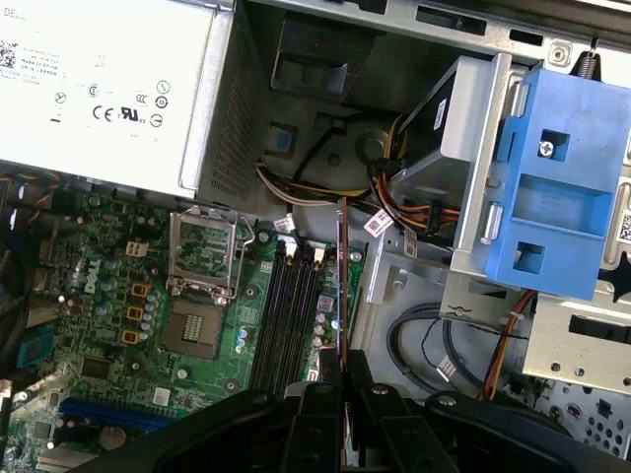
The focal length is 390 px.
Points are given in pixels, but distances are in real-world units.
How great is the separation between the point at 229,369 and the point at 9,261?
0.161 metres

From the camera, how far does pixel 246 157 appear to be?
24.4 cm

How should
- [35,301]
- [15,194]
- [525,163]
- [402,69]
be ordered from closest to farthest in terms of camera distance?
1. [525,163]
2. [402,69]
3. [15,194]
4. [35,301]

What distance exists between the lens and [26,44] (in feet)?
0.502

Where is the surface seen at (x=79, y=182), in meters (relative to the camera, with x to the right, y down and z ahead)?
(-0.185, -0.046, 0.301)

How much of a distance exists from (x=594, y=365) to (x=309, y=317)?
0.182 metres

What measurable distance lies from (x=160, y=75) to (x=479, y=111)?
0.128m

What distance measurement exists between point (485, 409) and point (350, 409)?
0.144 feet

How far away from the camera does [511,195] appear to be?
5.77 inches

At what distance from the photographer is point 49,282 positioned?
0.973 ft

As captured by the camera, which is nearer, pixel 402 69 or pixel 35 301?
pixel 402 69

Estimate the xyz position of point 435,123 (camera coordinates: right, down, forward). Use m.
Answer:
(0.053, -0.052, 0.173)

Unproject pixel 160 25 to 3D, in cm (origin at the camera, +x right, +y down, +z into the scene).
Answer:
(-6.2, -8.6, 15.4)

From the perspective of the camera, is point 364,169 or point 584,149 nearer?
point 584,149

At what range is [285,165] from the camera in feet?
1.007

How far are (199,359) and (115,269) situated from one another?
0.310 ft

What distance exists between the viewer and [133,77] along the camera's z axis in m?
0.154

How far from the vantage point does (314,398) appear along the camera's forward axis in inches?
4.33

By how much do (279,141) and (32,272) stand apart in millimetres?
191

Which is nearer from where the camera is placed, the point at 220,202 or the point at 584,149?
the point at 584,149

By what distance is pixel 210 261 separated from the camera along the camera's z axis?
29.9cm

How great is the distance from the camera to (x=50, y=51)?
0.153 meters

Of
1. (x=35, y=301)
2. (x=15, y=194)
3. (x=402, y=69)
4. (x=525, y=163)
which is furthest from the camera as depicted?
(x=35, y=301)
